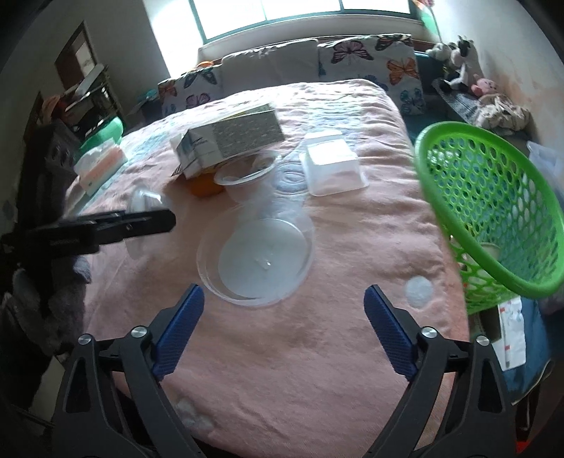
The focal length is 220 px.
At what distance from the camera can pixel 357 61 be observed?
81.9 centimetres

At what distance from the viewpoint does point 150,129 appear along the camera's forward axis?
0.602 meters

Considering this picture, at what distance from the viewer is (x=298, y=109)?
0.360 m

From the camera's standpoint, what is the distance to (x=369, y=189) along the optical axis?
192mm

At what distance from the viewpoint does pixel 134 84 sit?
123.3 cm

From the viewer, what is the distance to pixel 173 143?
25.1cm

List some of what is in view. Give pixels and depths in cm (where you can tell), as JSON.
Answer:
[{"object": "rectangular clear tray", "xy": [333, 168]}, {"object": "milk carton", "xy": [229, 143], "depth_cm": 19.4}, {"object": "green basket", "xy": [494, 215]}, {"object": "small clear cup", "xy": [249, 178]}, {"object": "shallow clear dish", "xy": [255, 261]}]

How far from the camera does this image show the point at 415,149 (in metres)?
0.197

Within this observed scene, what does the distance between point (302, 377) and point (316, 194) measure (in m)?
0.155

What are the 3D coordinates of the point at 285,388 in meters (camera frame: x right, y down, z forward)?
(0.001, 0.097, 0.105)

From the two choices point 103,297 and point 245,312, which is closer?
point 245,312

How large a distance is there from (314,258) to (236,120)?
0.153 m

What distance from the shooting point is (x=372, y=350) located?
109 millimetres

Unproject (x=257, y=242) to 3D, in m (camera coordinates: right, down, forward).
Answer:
(-0.022, 0.013, 0.183)

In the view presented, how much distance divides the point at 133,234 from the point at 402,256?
7.69 inches

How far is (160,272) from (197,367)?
3.97 inches

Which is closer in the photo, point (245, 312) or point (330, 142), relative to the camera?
point (245, 312)

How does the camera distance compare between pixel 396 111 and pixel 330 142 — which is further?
pixel 396 111
